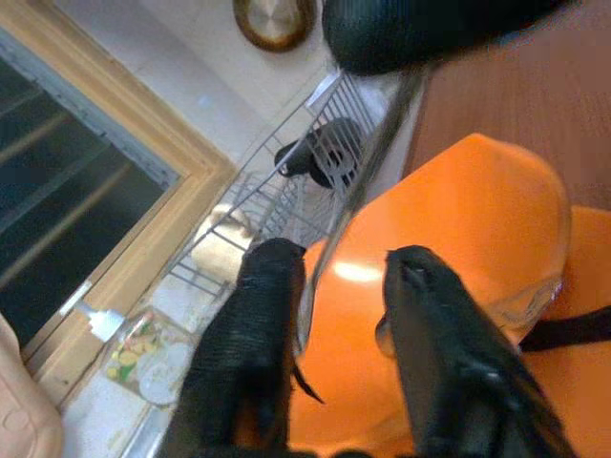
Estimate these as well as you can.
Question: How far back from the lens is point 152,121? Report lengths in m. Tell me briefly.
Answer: Looking through the camera, point 152,121 is about 0.672 m away.

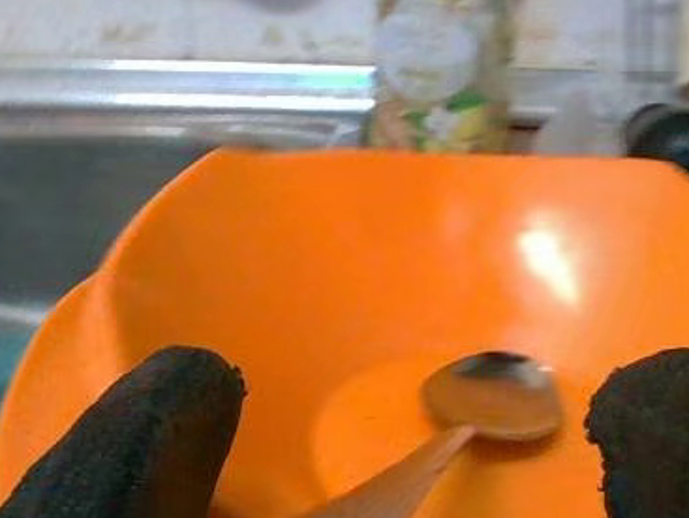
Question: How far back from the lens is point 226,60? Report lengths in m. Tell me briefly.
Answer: Looking through the camera, point 226,60 is about 0.559 m away.

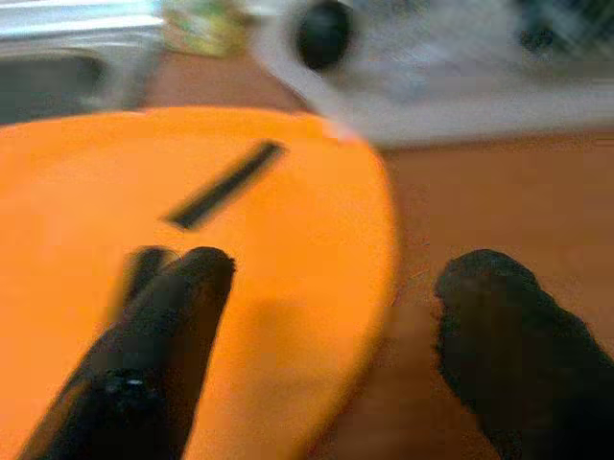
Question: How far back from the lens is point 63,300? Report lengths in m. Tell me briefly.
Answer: Looking through the camera, point 63,300 is about 0.153 m away.

